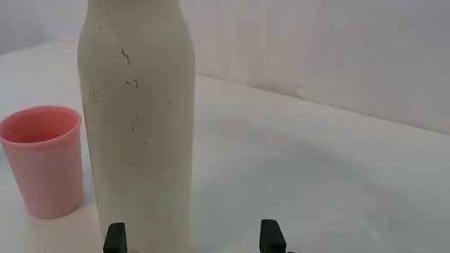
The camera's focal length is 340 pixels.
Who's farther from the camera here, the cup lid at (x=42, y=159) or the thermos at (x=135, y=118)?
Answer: the cup lid
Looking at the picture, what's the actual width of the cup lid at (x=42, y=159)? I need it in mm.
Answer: approx. 56 mm
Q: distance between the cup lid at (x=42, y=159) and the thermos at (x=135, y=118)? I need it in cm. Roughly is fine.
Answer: approx. 12 cm
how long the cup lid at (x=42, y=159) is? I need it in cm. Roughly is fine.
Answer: approx. 10 cm
